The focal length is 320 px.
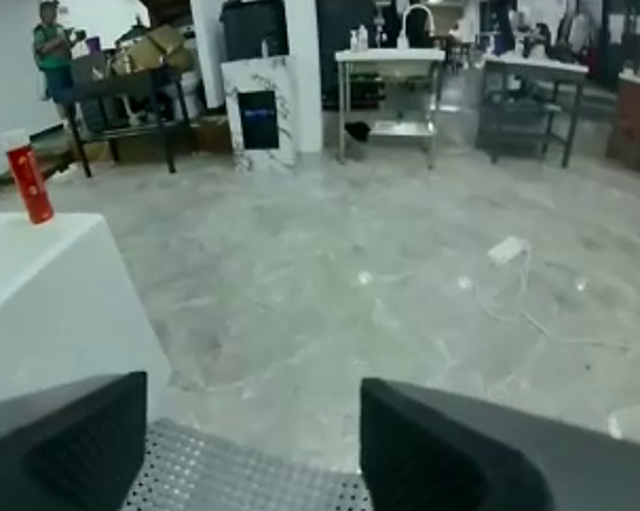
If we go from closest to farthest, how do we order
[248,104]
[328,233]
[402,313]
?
1. [402,313]
2. [328,233]
3. [248,104]

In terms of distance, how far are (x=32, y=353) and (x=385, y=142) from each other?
2.907 m

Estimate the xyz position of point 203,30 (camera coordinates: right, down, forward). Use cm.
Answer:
(-93.8, -195.6, 221.8)

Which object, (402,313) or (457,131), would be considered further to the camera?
(457,131)

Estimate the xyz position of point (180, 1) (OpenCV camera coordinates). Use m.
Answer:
(-1.676, -3.312, 3.077)

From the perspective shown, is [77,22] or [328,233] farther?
[77,22]

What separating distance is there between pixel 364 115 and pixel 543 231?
5.572 feet

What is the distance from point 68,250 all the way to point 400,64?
2190 millimetres

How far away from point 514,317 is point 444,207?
0.829m

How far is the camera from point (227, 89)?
1930mm

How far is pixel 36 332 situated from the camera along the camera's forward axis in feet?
1.331

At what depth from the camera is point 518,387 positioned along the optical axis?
2.873 ft

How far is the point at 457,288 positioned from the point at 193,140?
2507mm

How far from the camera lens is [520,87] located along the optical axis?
8.045 feet

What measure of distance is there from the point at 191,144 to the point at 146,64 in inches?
33.00

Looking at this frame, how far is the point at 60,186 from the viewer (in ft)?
7.360

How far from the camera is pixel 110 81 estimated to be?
1.856m

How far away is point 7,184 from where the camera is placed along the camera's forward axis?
7.424ft

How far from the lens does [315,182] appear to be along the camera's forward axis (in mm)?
2085

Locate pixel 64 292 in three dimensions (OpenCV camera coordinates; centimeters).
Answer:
(-46.5, 8.1, 46.9)

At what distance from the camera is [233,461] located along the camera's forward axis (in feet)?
2.314

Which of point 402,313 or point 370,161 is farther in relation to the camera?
point 370,161

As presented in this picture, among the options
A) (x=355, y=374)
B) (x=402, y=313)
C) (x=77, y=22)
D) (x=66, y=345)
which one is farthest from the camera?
(x=77, y=22)
